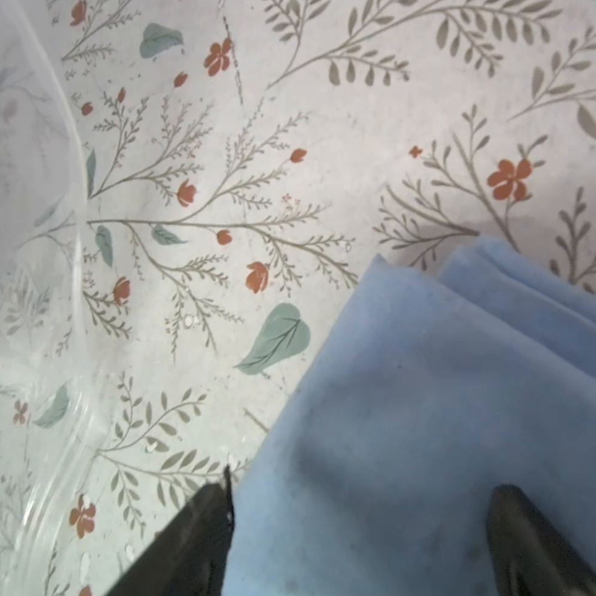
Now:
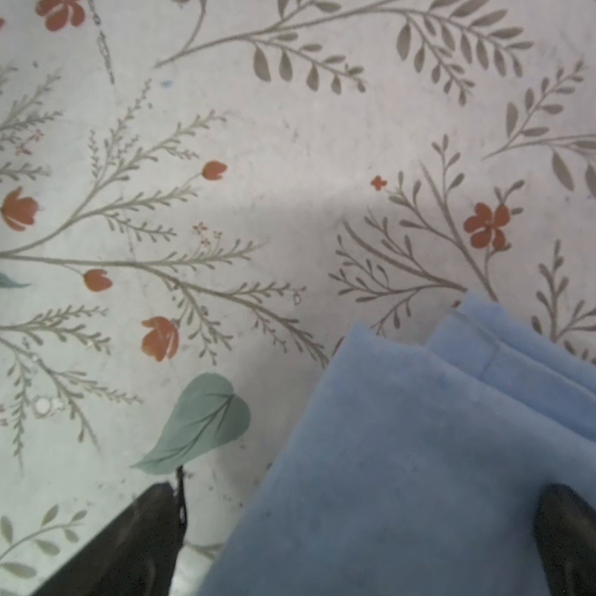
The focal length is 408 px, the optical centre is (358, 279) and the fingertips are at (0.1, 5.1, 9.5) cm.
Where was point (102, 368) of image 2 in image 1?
[222, 297]
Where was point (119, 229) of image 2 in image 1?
[238, 202]
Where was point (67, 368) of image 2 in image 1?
[203, 296]
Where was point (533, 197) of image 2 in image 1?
[556, 150]
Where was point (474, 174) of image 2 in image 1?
[499, 135]
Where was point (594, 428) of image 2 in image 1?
[588, 354]
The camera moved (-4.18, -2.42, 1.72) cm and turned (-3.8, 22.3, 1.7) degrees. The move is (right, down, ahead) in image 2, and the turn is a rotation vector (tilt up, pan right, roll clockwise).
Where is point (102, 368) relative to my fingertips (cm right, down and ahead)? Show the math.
Match in image 1: (222, 297)
Lens distortion: small
Without the rotation = (222, 297) rotated by (3.8, -22.3, -1.7) degrees = (7, 278)
Shift in x = 7 - 102 = -95 px
Pixels from centre = 7 - 358 = -351 px
Depth = (focal length * move right - pixels from centre * move ahead) / shift = (408 * (-4.18) - (-351) * 1.72) / (-95) = (-1705.44 - (-603.72)) / (-95) = -1101.72 / (-95) = 11.6 cm
Right of the camera: about -7.3 cm
Down from the camera: about 2.4 cm
Offset = (right, down, depth) - fingertips = (-7.3, 2.4, 11.6) - (0.1, 5.1, 9.5) = (-7.4, -2.7, 2.1) cm
Would the fingertips close on that exact spot? no
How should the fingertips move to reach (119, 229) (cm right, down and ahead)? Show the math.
Match in image 1: (238, 202)
Lens distortion: small
Without the rotation = (238, 202) rotated by (3.8, -22.3, -1.7) degrees = (23, 159)
Shift in x = 23 - 119 = -96 px
Pixels from centre = 23 - 358 = -335 px
Depth = (focal length * move right - pixels from centre * move ahead) / shift = (408 * (-4.18) - (-335) * 1.72) / (-96) = (-1705.44 - (-576.2)) / (-96) = -1129.24 / (-96) = 11.8 cm
Right of the camera = (x - centre x) * depth / focal length = (119 - 358) * 11.8 / 408 = -6.9 cm
Down from the camera = (y - centre y) * depth / focal length = (229 - 279) * 11.8 / 408 = -1.4 cm
Offset = (right, down, depth) - fingertips = (-6.9, -1.4, 11.8) - (0.1, 5.1, 9.5) = (-7.0, -6.5, 2.3) cm
Would the fingertips close on that exact spot? no
